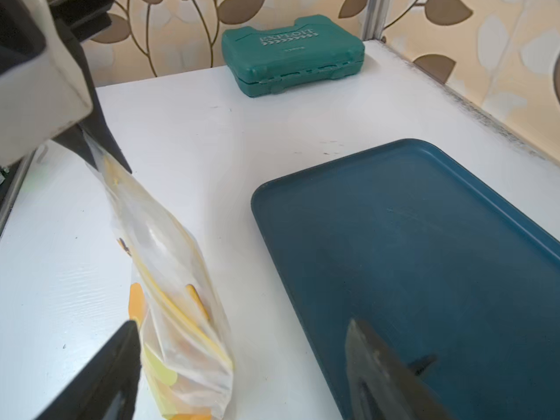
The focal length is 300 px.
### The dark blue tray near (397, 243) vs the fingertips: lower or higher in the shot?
higher

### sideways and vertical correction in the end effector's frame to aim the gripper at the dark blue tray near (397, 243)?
right by 16.2 cm, down by 11.2 cm

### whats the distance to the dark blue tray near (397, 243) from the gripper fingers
about 26.7 cm

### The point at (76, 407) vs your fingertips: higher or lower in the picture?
lower

